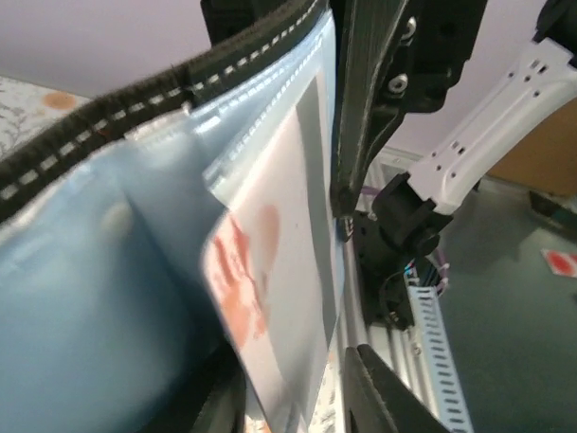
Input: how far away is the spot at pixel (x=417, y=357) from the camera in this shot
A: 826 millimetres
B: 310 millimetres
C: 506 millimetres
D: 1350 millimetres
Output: C
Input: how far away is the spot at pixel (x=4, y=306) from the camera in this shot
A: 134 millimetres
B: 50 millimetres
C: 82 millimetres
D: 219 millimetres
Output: B
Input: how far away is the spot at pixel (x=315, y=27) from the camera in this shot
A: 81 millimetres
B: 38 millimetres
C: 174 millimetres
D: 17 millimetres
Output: A
